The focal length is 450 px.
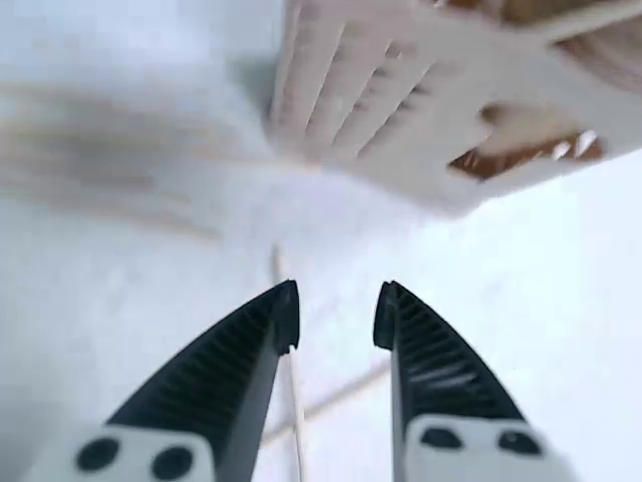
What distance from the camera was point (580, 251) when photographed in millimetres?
294

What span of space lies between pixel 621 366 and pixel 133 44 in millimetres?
356

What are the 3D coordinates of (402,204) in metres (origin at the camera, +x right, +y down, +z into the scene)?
(0.046, -0.023, 0.277)

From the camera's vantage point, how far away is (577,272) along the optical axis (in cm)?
29.1

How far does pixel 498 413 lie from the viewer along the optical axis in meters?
0.084

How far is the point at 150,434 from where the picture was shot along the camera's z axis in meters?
0.076

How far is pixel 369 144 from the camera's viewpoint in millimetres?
223

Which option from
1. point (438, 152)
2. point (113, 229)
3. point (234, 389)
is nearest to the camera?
point (234, 389)

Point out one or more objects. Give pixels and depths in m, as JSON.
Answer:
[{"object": "loose chopstick", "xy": [298, 414], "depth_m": 0.245}, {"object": "basket", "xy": [401, 121], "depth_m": 0.191}]

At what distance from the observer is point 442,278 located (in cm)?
27.4

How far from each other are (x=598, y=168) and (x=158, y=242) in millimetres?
287

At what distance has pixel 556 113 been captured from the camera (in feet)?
0.491

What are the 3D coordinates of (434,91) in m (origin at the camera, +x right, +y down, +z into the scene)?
(0.038, -0.054, 0.163)

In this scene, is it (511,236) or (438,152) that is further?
(511,236)

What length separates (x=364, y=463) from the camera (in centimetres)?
24.7

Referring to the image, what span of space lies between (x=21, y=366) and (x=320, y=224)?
0.170 meters

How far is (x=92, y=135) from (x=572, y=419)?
0.324 meters

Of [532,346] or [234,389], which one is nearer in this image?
[234,389]
